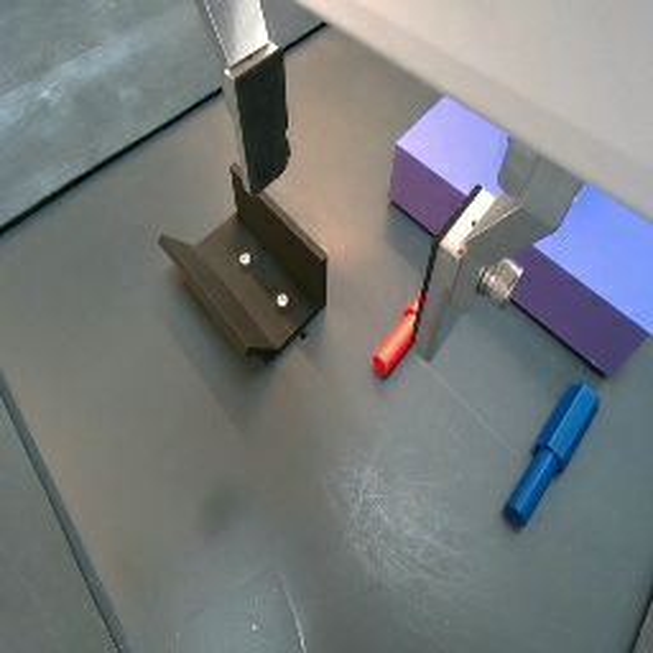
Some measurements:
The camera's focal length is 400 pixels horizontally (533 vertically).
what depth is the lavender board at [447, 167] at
approximately 35 centimetres
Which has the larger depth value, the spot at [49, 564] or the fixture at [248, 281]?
the fixture at [248, 281]
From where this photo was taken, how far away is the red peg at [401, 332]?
approximately 32 centimetres
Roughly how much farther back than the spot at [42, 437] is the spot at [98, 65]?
approximately 12 centimetres
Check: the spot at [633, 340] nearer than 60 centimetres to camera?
yes
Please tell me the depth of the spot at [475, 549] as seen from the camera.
approximately 27 centimetres
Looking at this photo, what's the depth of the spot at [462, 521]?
approximately 28 centimetres
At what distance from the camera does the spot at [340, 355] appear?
approximately 33 centimetres
